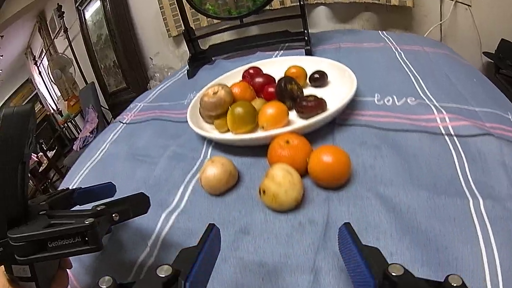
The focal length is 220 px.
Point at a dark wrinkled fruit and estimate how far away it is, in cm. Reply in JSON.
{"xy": [310, 105], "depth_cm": 25.5}
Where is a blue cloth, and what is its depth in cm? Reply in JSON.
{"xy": [446, 183], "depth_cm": 16.8}
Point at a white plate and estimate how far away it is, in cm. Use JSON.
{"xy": [339, 90], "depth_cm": 29.7}
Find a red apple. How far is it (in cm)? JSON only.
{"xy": [252, 71], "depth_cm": 34.5}
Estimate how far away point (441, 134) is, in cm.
20.7
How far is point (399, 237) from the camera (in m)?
0.146
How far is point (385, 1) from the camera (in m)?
0.674
